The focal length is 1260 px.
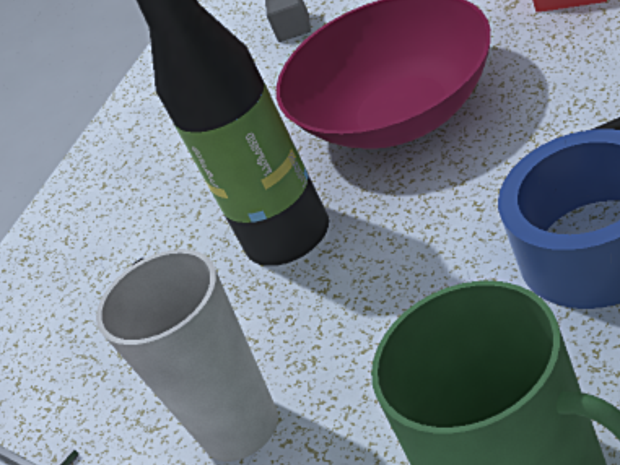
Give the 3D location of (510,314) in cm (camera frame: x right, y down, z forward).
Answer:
(9.5, 3.9, 59.6)

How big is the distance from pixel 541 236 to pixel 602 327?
0.200 feet

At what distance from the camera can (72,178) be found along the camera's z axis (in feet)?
3.23

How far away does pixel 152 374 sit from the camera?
0.66 metres

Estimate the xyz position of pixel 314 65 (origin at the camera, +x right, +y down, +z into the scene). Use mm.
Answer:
(3, -121, 921)

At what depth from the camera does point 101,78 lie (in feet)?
7.76

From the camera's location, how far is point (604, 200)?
2.479 feet

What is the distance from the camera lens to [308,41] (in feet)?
3.02

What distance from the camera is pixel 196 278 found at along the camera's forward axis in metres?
0.69

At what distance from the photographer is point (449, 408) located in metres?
0.64

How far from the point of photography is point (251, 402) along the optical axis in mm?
695

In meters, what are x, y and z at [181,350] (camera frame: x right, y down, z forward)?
(-0.064, 0.059, 0.646)

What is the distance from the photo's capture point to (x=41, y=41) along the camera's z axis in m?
2.56
